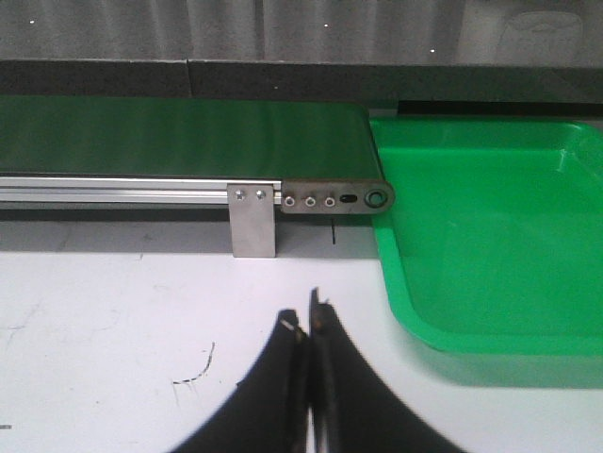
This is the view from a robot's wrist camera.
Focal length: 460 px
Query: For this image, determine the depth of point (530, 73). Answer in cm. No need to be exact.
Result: Approximately 48 centimeters.
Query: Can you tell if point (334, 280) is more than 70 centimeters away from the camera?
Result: No.
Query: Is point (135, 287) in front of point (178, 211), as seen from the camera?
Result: Yes.
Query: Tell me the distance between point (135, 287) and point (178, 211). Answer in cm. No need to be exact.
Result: Approximately 10 centimeters.
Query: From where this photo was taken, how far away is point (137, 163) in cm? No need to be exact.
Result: Approximately 34 centimeters.
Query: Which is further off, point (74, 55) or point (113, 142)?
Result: Point (74, 55).
